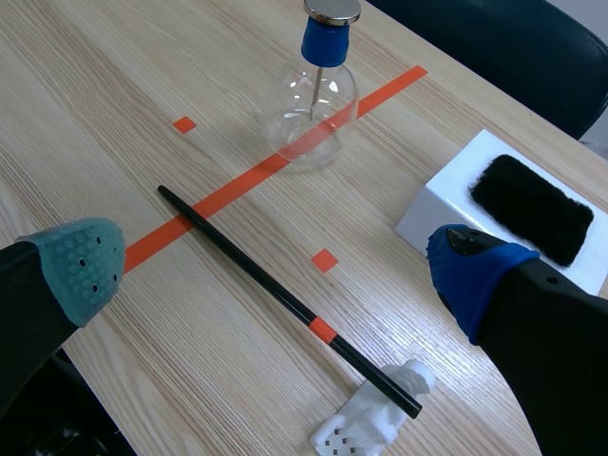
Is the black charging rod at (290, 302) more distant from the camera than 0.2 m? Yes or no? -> Yes
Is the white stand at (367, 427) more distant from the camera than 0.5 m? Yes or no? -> No
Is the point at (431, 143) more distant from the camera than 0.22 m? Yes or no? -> Yes
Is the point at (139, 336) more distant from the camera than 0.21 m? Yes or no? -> Yes
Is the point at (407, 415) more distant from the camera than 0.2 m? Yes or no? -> Yes
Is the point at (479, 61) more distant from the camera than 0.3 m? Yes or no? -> Yes
